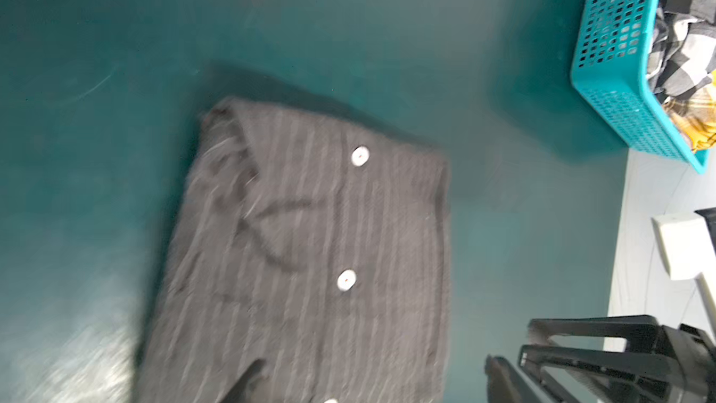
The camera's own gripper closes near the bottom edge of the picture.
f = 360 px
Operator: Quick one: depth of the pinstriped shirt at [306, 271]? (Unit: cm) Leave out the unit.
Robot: 24.0
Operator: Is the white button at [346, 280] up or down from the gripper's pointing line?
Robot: down
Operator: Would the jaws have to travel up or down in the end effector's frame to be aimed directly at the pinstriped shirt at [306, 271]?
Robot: down
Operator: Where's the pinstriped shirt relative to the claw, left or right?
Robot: left
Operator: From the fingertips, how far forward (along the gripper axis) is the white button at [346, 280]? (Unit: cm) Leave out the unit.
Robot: 13.9
